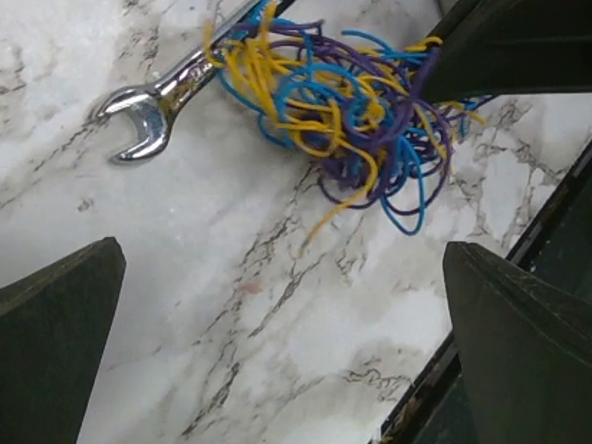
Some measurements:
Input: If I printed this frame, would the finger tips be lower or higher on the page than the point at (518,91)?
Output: lower
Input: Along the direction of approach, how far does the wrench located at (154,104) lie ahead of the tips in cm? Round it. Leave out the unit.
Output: 6
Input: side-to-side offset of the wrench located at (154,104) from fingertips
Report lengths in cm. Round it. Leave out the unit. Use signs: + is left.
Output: 5
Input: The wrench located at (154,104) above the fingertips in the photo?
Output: yes
